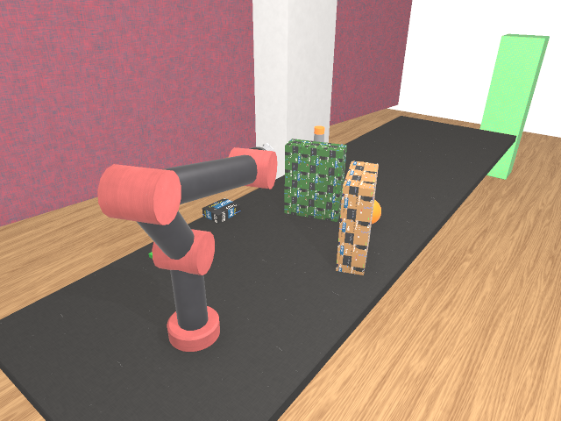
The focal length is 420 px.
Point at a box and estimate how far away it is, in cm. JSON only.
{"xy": [314, 179], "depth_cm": 113.8}
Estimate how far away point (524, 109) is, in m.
3.168
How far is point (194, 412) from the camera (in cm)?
64.2
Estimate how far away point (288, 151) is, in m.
1.126
